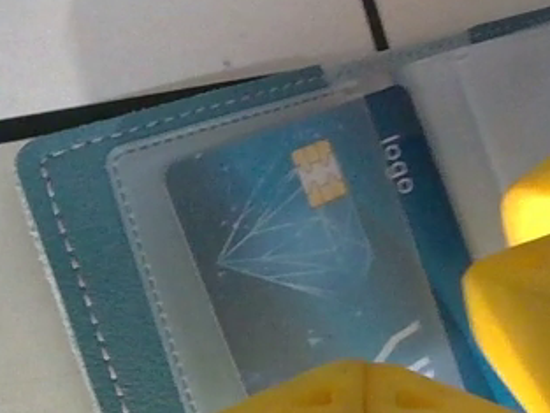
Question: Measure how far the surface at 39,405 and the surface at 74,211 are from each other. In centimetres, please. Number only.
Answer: 3

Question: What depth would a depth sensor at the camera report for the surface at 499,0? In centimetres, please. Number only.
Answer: 16

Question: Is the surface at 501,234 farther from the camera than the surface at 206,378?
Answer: Yep

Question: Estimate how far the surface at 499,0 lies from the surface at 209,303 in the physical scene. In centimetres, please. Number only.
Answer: 10

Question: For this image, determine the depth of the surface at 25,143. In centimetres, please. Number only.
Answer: 12

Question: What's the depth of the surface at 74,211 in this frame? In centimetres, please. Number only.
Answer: 11

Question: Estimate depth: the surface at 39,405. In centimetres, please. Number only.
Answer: 11

